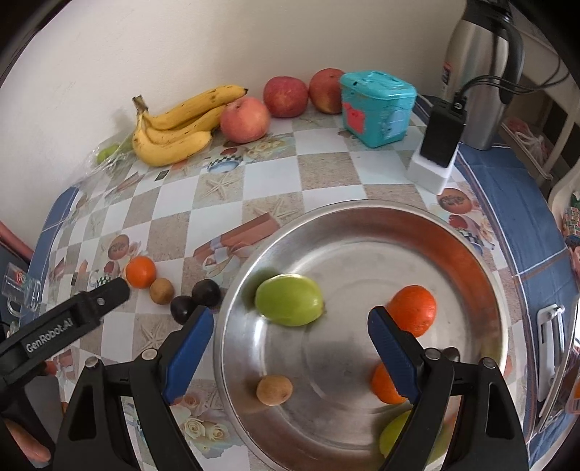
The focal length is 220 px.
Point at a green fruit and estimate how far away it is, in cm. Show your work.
Position in the image: (290, 300)
Edges: (255, 300), (322, 300)
Apparent size = 322 - 255 = 67 px
Actual size ≈ 4.9 cm
Distance = focal length · actual size / apparent size = 220 · 4.9 / 67 = 16.1 cm
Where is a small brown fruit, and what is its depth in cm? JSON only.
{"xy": [274, 390], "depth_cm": 13.3}
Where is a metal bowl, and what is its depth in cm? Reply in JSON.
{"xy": [363, 250], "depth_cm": 18.8}
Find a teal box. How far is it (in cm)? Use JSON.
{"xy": [377, 100], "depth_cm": 18.6}
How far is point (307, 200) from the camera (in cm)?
22.4
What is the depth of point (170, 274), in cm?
21.3
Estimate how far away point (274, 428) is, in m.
0.124
